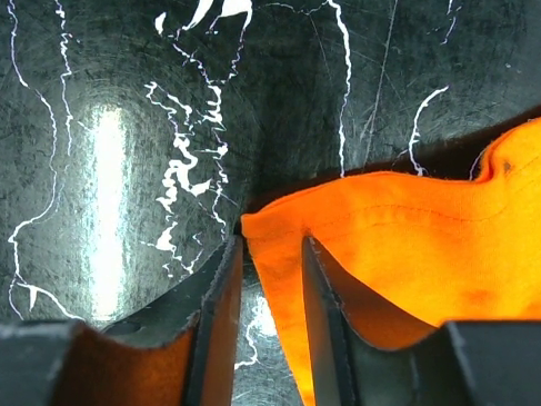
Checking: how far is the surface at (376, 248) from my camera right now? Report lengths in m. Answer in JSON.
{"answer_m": 0.151}
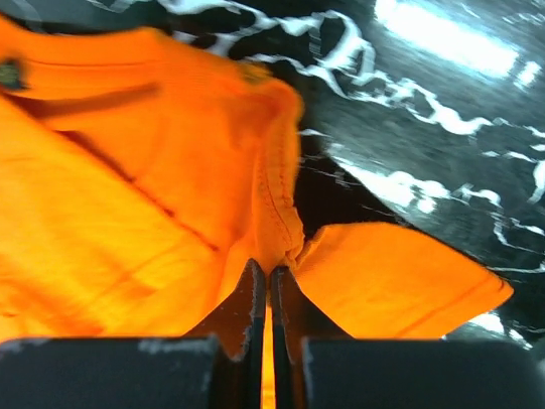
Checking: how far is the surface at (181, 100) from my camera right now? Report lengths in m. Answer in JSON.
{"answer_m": 0.173}
